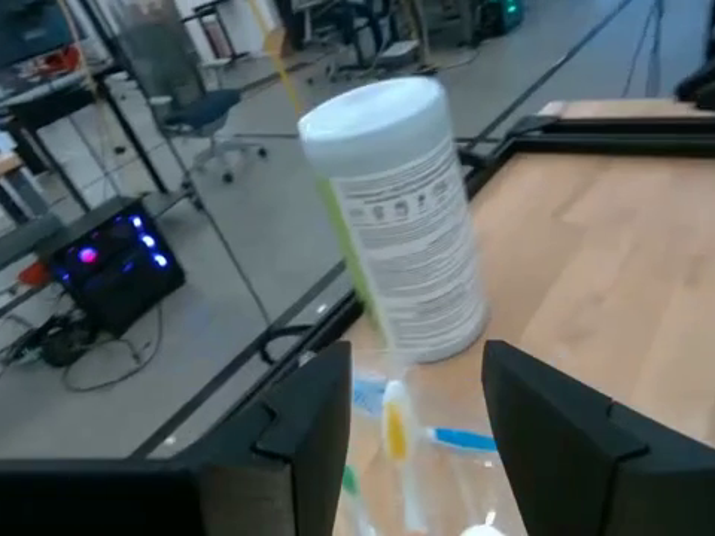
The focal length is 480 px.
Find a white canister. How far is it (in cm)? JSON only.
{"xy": [377, 133], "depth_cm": 30.1}
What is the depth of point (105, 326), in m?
2.248
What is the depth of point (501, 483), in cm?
31.5
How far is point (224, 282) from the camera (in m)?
2.364
